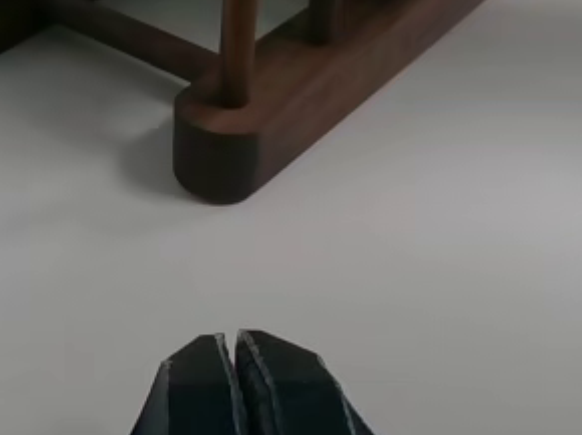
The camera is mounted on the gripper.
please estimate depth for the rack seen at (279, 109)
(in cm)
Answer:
~16.8 cm
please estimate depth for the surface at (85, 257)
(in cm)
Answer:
~15.4 cm
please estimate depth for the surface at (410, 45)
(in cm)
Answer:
~21.3 cm
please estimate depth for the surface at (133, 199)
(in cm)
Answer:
~16.9 cm
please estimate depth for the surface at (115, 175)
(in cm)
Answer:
~17.4 cm
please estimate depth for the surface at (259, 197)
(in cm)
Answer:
~17.4 cm
